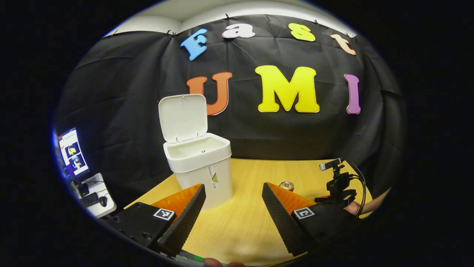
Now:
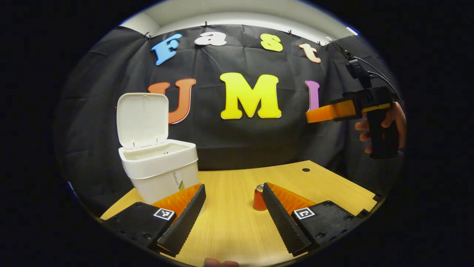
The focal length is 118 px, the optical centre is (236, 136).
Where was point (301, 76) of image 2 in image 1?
[340, 68]
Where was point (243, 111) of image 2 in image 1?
[280, 105]
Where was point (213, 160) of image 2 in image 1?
[251, 150]
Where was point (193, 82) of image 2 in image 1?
[229, 75]
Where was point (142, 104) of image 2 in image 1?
[181, 104]
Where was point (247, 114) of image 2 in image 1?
[284, 107]
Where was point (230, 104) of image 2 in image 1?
[267, 97]
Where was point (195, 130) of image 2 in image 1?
[234, 121]
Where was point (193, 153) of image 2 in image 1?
[227, 150]
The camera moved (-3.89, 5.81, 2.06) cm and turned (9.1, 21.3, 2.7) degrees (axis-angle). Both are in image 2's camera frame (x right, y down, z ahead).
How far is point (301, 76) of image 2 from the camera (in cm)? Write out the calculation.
Same point in image 1: (340, 68)
Lens distortion: too large to triangulate
Depth ~ 63.5 cm
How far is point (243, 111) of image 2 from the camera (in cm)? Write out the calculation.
Same point in image 1: (280, 105)
Lens distortion: too large to triangulate
Depth ~ 64.9 cm
